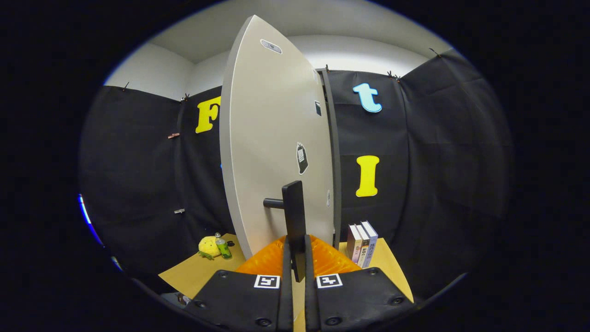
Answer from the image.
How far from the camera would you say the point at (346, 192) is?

About 92.8 cm from the camera.

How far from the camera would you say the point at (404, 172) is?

About 89.0 cm from the camera.

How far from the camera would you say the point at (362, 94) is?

About 85.5 cm from the camera.

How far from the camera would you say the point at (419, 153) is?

About 79.4 cm from the camera.

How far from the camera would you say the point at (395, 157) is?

About 88.5 cm from the camera.

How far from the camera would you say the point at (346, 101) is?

About 87.1 cm from the camera.

